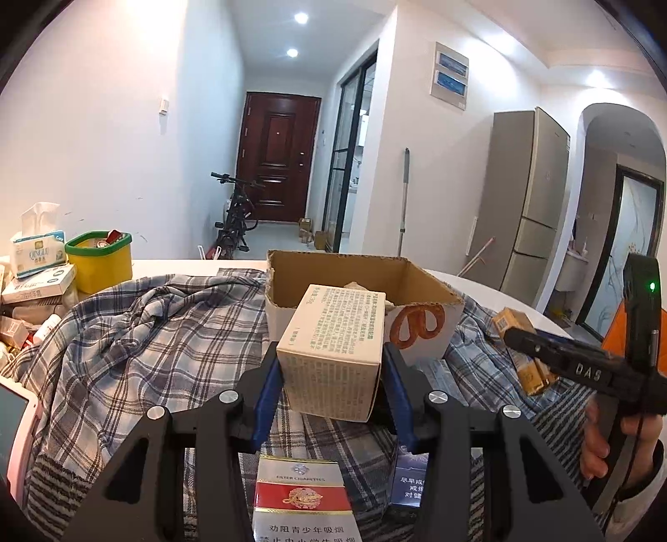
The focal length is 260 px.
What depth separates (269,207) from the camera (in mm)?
3978

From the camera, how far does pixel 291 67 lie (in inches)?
102.42

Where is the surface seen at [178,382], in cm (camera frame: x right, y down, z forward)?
(-15.5, 10.1, 20.8)

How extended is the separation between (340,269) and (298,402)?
249 mm

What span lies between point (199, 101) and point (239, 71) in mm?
1642

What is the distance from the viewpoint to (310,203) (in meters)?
3.87

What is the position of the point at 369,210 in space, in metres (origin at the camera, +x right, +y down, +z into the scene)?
(0.238, -0.453, 1.596)

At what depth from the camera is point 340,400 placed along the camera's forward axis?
10.7 centimetres

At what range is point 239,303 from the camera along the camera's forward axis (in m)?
0.37

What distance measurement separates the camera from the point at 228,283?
0.38 meters

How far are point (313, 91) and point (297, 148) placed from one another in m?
1.04

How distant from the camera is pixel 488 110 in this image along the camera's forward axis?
1403 mm

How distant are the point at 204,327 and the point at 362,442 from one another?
0.789 feet

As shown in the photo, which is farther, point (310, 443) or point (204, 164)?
point (204, 164)

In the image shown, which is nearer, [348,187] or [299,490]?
[299,490]

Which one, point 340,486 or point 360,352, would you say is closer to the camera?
point 360,352

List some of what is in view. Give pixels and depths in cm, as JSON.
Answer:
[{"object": "cardboard box", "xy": [358, 274], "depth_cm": 35.9}, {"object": "beige printed box", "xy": [333, 355], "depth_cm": 9.7}]

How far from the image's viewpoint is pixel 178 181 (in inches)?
52.59
